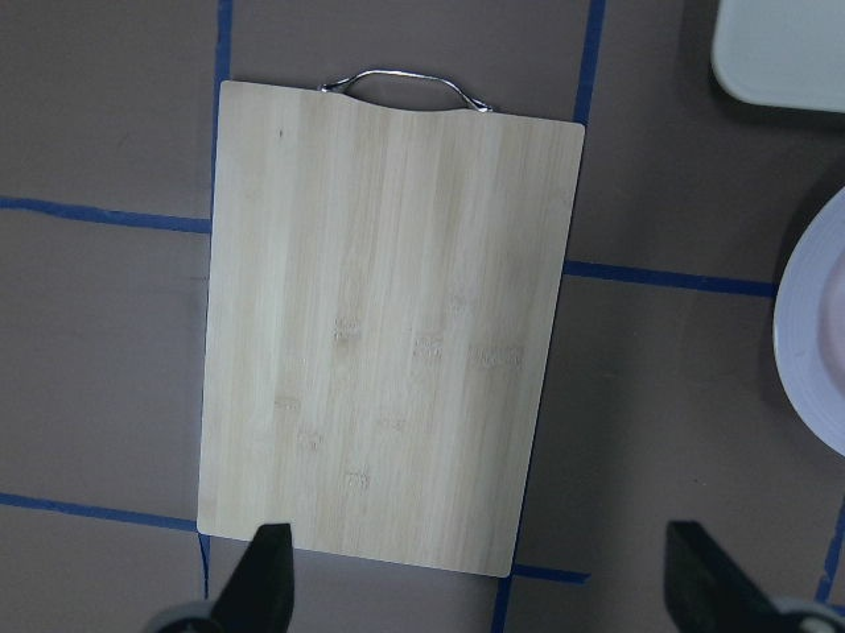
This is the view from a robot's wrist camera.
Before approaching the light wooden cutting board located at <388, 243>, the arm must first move 4.0 cm left and 7.9 cm up.
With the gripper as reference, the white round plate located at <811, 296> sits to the right.
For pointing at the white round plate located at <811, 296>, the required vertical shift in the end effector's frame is up.
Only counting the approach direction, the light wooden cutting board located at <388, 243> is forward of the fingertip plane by 27.1 cm.
